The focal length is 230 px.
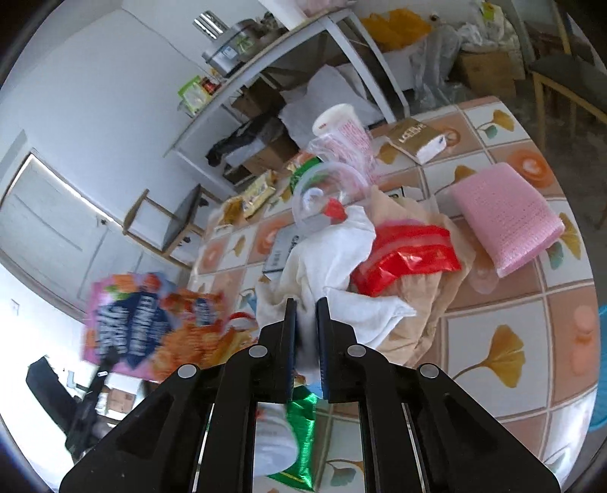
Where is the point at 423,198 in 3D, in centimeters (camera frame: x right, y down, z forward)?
(12.6, -5.6, 23.4)

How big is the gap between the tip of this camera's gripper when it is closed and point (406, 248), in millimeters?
99

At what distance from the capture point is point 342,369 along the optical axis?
2.82 inches

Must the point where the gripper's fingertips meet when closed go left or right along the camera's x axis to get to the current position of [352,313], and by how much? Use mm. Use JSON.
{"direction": "right", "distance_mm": 22}

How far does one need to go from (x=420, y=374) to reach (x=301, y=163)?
1.314 ft

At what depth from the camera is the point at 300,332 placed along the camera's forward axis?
0.357 ft

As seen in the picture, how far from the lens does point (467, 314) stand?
151 millimetres

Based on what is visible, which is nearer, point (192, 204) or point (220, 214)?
point (220, 214)

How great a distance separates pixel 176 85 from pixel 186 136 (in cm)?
123.6

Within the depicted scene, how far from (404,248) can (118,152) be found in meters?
2.043

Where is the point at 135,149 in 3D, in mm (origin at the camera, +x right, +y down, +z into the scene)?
(-1392, -792, 1358)

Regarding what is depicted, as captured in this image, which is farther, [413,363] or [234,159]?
[234,159]

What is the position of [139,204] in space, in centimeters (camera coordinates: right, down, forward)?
(-113.5, -29.5, 124.7)

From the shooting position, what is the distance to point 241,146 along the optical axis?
122.5 cm

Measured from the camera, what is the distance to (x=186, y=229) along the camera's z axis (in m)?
1.137

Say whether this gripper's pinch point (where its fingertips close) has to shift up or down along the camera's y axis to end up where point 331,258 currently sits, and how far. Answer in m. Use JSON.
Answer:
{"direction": "up", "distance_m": 0.031}

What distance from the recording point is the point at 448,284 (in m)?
0.173

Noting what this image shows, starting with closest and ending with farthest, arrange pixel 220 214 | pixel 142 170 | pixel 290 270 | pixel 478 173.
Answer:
pixel 290 270 < pixel 478 173 < pixel 220 214 < pixel 142 170

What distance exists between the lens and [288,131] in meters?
1.228

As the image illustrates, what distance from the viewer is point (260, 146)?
3.977ft

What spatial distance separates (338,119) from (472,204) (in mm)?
185

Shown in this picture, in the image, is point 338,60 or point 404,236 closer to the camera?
point 404,236

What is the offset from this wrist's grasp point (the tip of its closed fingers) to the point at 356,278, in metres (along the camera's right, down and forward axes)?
(0.037, -0.012, 0.058)

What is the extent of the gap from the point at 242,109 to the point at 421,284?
1.949 metres

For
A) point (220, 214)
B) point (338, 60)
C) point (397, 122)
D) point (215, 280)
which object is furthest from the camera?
point (338, 60)

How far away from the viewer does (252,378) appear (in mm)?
65
